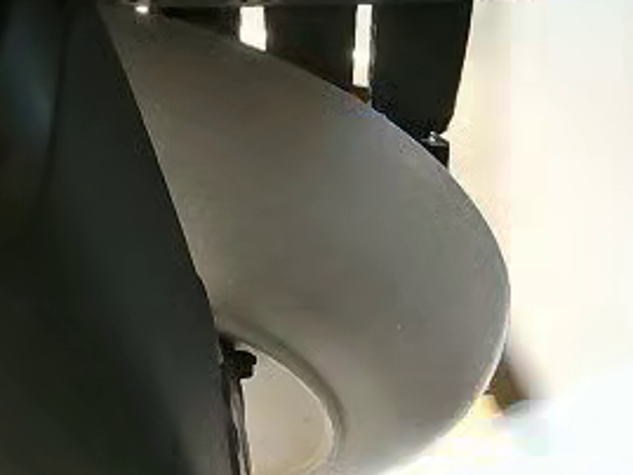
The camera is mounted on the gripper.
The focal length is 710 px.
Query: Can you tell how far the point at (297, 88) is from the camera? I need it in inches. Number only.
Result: 4
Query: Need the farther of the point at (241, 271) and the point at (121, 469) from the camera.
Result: point at (241, 271)
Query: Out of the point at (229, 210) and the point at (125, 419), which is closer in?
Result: point at (125, 419)
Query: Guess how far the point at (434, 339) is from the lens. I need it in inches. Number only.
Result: 5
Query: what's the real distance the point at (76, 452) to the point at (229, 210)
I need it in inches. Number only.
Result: 2
